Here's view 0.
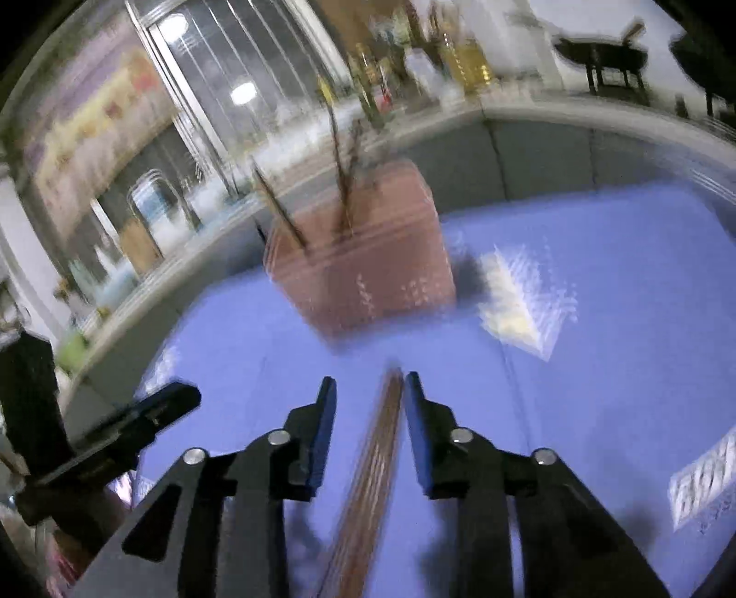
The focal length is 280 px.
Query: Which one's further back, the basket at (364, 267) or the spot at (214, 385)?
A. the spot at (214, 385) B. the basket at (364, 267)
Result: A
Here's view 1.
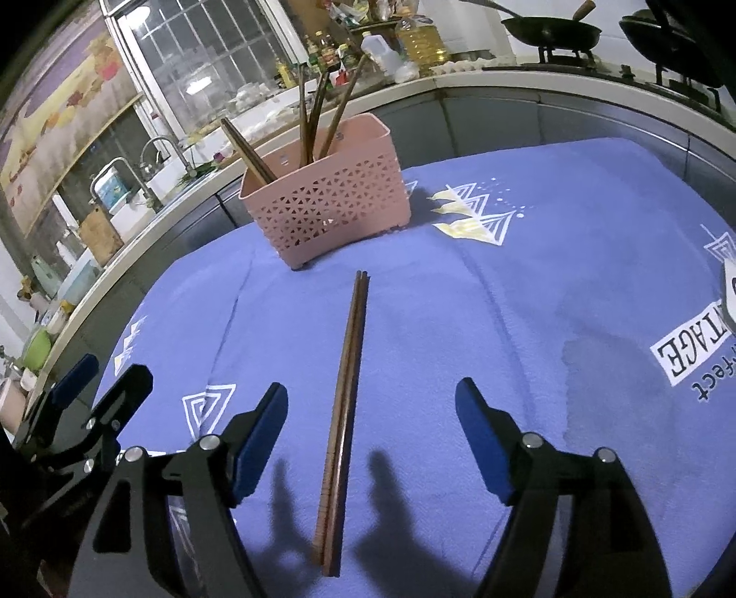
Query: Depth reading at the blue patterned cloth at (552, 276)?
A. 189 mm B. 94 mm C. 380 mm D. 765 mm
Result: A
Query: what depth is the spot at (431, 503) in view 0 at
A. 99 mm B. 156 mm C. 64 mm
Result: B
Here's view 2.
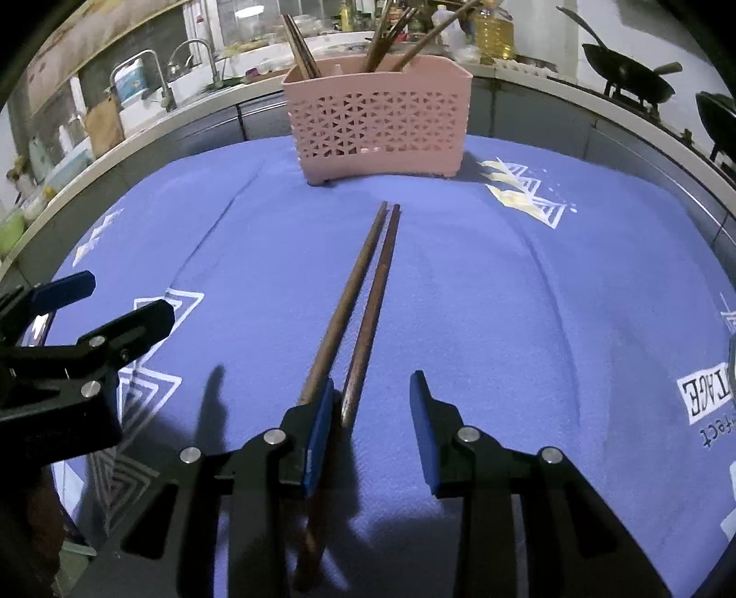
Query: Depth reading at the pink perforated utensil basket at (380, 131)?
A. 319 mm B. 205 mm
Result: B
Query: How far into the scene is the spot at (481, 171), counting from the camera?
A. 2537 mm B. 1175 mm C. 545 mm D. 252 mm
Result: D
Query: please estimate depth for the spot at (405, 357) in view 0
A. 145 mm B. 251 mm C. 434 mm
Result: B
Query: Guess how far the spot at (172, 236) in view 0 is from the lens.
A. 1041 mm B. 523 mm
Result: A
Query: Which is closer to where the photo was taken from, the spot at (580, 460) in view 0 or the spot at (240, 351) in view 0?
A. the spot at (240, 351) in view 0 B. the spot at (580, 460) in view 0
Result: B
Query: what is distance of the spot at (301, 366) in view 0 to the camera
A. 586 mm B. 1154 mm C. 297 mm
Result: C
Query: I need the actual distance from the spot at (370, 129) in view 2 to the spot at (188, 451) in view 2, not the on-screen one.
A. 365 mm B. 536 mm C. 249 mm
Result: C
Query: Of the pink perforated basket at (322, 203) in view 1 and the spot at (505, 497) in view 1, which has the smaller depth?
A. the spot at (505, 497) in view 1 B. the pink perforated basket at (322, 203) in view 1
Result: A
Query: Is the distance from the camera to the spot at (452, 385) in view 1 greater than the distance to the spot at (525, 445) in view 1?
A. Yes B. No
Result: A
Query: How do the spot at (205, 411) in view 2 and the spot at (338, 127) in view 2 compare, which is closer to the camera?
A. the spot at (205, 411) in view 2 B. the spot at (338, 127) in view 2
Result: A
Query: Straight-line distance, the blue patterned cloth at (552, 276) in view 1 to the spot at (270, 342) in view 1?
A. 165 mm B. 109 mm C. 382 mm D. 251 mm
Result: D
